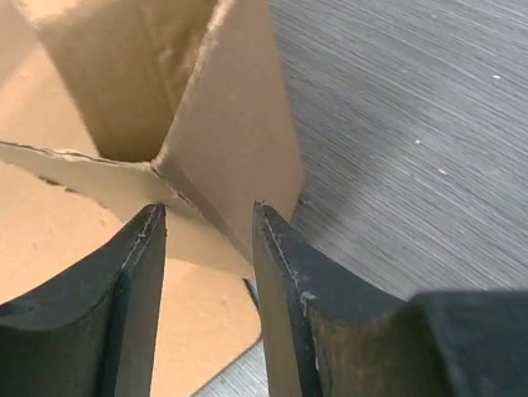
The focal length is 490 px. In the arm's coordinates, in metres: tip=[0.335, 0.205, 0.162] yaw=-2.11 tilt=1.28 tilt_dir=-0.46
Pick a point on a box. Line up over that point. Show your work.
Box: at (121, 77)
Going straight down, the gripper lands at: (204, 211)
Error right in the image ≈ -0.013 m
Error up in the image ≈ 0.027 m
Image right, in the arm's axes = (cos(yaw), sin(yaw)) = (cos(-2.11), sin(-2.11)) = (-0.513, -0.858)
Image up, in the arm's axes = (-sin(yaw), cos(yaw)) = (0.858, -0.513)
Move = error right · image right + error up · image up = -0.013 · (-0.513, -0.858) + 0.027 · (0.858, -0.513) = (0.030, -0.003) m
Target = tip + move = (0.335, 0.205) + (0.030, -0.003) = (0.365, 0.202) m
Length of the move = √(0.030² + (-0.003)²) = 0.030 m
Lined up before the move (within 0.02 m)? 0.030 ≥ 0.02, so no
